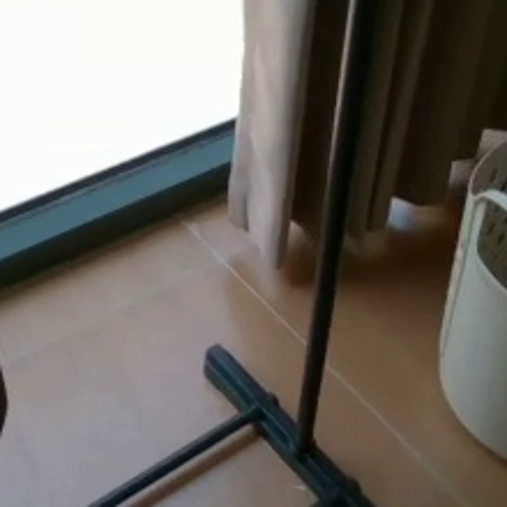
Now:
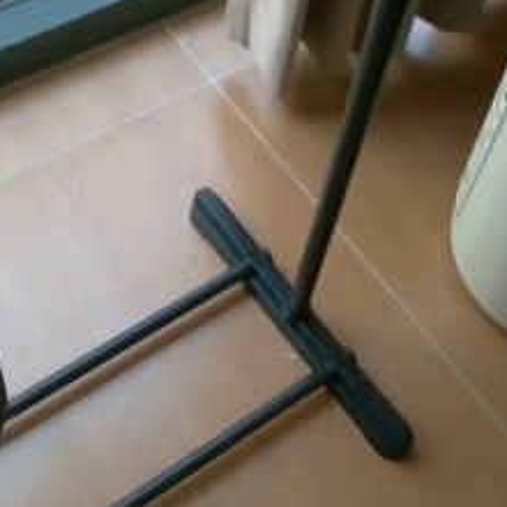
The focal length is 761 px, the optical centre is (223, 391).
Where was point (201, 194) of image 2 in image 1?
[213, 350]
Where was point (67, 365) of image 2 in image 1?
[94, 502]
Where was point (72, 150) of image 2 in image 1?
[100, 322]
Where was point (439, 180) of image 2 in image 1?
[425, 330]
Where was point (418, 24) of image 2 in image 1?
[395, 202]
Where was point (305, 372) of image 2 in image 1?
[313, 500]
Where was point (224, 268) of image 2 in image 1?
[235, 412]
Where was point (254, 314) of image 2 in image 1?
[265, 453]
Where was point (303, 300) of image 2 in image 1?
[306, 435]
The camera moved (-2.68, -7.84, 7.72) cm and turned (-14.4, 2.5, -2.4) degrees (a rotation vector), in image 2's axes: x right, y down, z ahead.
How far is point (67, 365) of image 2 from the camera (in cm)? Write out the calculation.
In image 1: (94, 502)
Lens distortion: small
Without the rotation = (94, 502) rotated by (14.4, -2.5, 2.4) degrees = (59, 304)
Shift in y = 304 - 365 = -61 px
Pixels from centre = 304 - 391 = -87 px
Depth = (focal length * move down - pixels from centre * move ahead) / shift = (761 * (-7.84) - (-87) * 7.72) / (-61) = (-5966.24 - (-671.64)) / (-61) = -5294.6 / (-61) = 86.8 cm
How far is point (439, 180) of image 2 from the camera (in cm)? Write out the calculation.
In image 1: (425, 330)
Lens distortion: small
Without the rotation = (425, 330) rotated by (14.4, -2.5, 2.4) degrees = (406, 140)
Shift in y = 140 - 180 = -40 px
Pixels from centre = 140 - 391 = -251 px
Depth = (focal length * move down - pixels from centre * move ahead) / shift = (761 * (-7.84) - (-251) * 7.72) / (-40) = (-5966.24 - (-1937.72)) / (-40) = -4028.52 / (-40) = 100.7 cm
